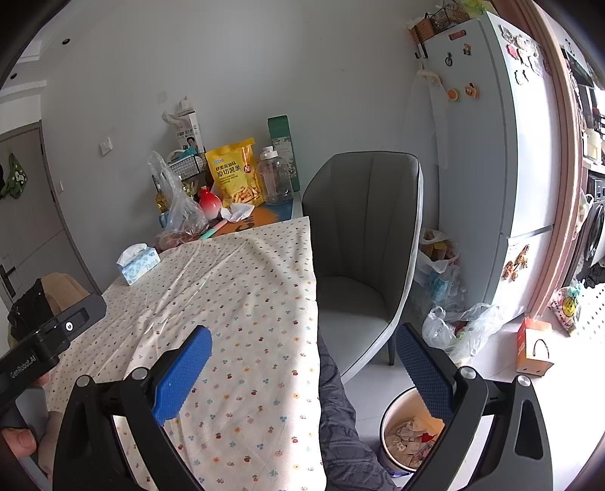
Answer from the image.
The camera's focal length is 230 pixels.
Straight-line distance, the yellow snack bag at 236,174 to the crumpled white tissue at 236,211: 0.148 meters.
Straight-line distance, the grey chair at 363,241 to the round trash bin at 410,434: 0.665 meters.
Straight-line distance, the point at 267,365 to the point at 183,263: 0.456 meters.
